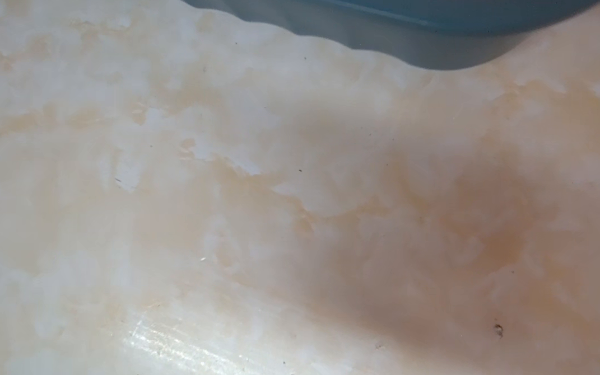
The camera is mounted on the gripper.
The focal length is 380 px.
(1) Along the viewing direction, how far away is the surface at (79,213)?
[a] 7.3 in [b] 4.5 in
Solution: [a] 7.3 in
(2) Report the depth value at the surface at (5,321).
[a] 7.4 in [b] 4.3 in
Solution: [a] 7.4 in
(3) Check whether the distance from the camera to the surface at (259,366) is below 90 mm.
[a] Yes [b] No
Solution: [b] No
